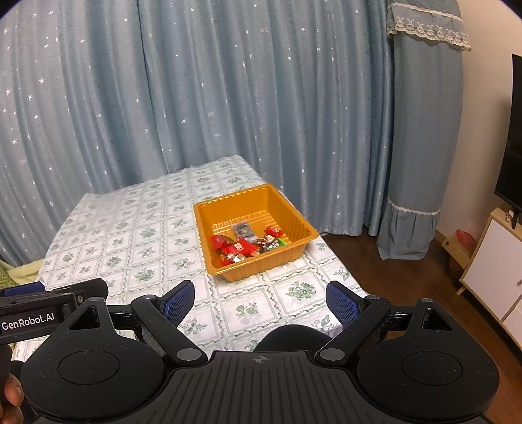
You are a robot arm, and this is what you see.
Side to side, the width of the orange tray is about 21.4cm.
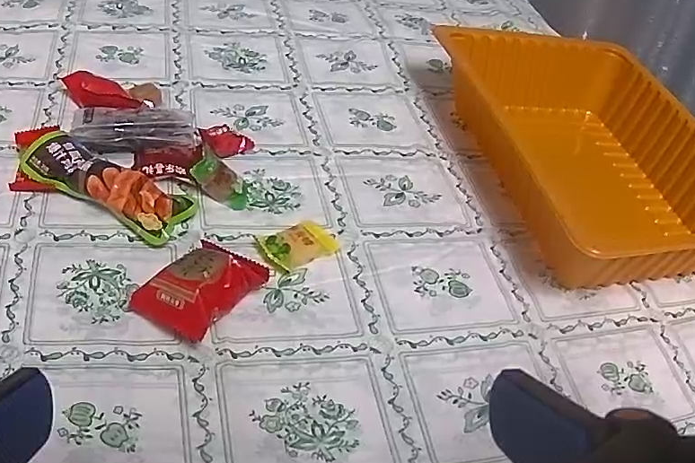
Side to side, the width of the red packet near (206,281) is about 3.8cm.
